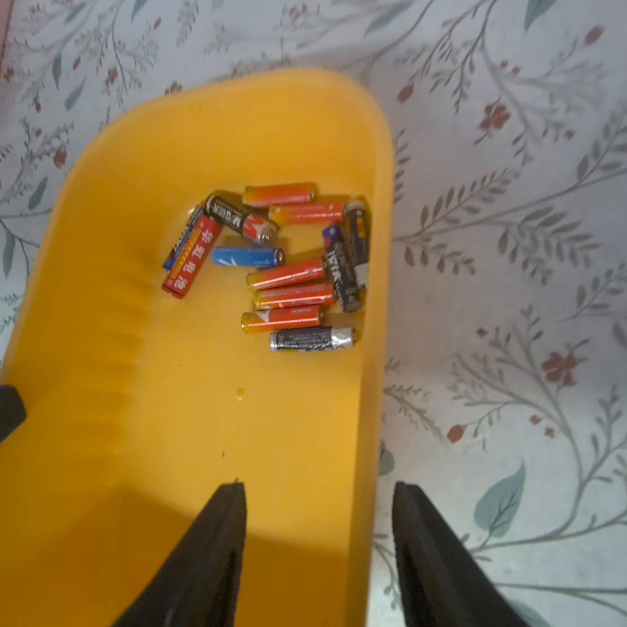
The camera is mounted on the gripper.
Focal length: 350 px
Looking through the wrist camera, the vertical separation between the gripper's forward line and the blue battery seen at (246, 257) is 2.2 centimeters up.
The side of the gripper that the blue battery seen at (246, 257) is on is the left.
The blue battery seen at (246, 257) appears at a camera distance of 20.0 centimeters.
